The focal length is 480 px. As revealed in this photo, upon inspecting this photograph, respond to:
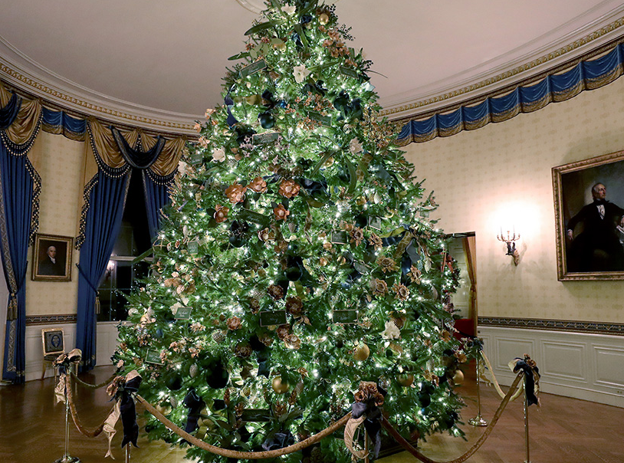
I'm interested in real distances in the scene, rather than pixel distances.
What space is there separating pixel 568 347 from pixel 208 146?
5367 mm

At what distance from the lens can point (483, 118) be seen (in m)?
7.67

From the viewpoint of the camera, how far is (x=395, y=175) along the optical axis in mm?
3872

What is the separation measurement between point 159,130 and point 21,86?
8.15ft

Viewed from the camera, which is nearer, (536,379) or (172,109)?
(536,379)

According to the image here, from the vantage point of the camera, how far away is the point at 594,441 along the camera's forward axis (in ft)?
14.3

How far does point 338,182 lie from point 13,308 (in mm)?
5921

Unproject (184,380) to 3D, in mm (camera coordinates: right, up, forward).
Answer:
(-930, -1086, 3424)

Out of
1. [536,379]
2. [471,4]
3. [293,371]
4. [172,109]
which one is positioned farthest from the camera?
[172,109]

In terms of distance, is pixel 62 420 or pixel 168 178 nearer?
pixel 62 420

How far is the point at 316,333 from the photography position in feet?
10.8

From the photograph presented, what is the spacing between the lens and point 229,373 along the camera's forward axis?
3423mm

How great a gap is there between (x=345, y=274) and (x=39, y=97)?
665 centimetres

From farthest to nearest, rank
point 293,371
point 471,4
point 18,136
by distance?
point 18,136, point 471,4, point 293,371

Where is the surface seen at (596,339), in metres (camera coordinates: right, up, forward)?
(3.59, -1.37, 6.03)

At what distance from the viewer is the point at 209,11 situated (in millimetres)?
5888

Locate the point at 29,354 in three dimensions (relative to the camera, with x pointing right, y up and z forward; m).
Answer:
(-4.40, -1.92, 7.29)

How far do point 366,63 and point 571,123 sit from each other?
160 inches

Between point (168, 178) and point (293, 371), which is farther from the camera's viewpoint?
point (168, 178)

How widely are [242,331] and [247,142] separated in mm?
1433

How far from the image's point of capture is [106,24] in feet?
19.9

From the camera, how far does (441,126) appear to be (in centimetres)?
824

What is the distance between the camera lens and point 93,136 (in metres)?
8.24
